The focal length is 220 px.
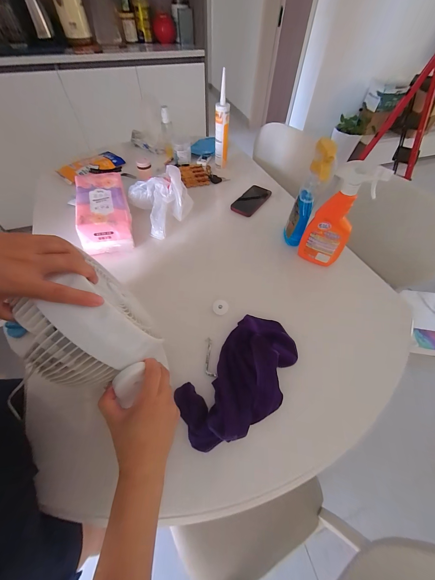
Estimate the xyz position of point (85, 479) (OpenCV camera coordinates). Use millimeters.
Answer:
(-214, 308, 360)

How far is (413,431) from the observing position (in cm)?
114.8

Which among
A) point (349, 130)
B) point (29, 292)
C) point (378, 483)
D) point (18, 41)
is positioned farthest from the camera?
point (349, 130)

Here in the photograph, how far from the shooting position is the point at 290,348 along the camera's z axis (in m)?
0.460

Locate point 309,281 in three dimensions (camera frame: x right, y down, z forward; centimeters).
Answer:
(25.1, -2.4, 60.5)

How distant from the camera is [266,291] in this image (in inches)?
23.85

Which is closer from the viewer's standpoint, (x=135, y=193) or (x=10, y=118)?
(x=135, y=193)

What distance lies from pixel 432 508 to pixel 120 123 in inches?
99.61

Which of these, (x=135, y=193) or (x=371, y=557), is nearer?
(x=371, y=557)

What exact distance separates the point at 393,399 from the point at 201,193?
1531mm

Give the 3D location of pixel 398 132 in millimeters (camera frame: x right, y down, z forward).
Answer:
(1628, -1414, 1994)

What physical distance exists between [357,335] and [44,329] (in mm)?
594

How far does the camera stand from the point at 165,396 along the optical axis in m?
0.288

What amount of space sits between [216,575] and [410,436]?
1198 millimetres

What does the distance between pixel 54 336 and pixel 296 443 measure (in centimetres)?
42.8

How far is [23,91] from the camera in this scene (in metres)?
1.234

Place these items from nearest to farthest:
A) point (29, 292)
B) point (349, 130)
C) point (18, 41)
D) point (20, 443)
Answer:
point (29, 292), point (20, 443), point (18, 41), point (349, 130)

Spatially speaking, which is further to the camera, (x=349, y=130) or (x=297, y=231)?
(x=349, y=130)

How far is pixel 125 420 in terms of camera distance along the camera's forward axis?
27.0 cm

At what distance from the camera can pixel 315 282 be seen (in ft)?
1.974

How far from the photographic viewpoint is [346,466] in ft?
3.862

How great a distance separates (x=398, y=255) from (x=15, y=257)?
0.934 meters

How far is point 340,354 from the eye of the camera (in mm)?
504
